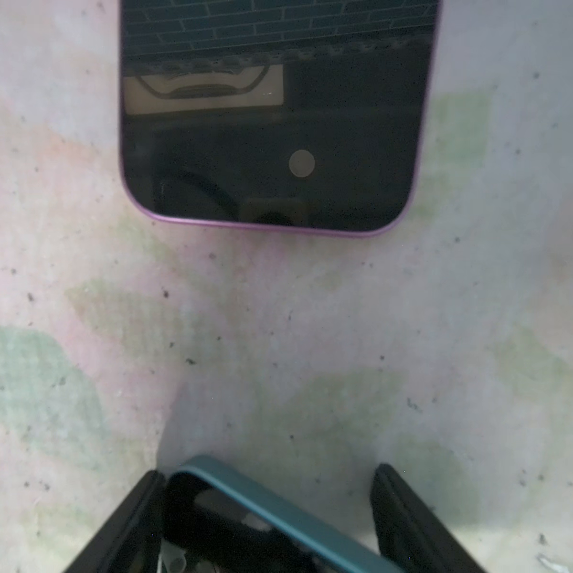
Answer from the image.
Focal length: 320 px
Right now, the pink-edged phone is 0.097 metres from the gripper tips.
